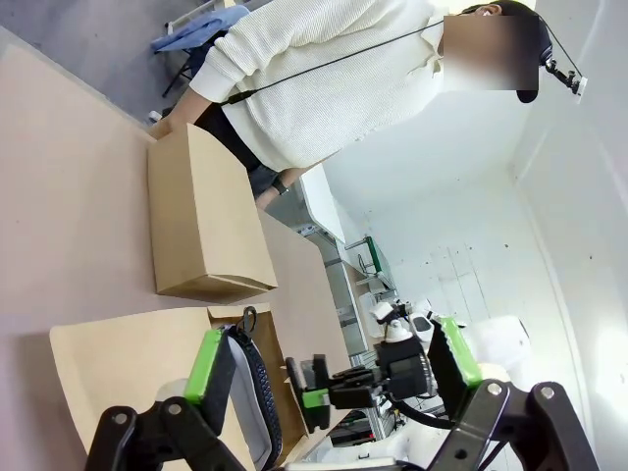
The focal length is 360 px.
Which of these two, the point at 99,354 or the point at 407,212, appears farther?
the point at 407,212

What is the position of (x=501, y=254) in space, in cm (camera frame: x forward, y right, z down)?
(327.7, 191.1, 14.1)

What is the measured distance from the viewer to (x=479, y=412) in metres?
0.078

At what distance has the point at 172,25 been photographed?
6.968ft

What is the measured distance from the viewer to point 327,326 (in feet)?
3.558

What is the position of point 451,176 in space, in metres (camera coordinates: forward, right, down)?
(3.403, 1.404, -0.657)

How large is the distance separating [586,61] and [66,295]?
2.798 metres

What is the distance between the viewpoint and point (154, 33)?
206.1 centimetres

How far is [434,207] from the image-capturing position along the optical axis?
11.986ft

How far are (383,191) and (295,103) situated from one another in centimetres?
283.4

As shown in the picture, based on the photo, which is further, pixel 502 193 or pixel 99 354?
pixel 502 193

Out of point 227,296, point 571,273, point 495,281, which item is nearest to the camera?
point 227,296

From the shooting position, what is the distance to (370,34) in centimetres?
67.3

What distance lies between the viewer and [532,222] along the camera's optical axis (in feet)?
10.640

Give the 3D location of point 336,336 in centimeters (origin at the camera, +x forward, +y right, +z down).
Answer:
(113.6, 7.3, 31.2)

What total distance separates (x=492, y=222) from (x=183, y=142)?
3.564 m

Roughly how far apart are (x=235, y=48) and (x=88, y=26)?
155.6 cm

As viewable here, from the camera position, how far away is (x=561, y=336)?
283.4cm

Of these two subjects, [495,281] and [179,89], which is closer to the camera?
[179,89]

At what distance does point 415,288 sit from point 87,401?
3529 mm

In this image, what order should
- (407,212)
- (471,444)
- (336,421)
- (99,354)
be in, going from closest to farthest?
(471,444) < (99,354) < (336,421) < (407,212)

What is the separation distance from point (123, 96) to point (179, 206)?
5.293ft

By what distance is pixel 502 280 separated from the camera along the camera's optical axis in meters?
3.212
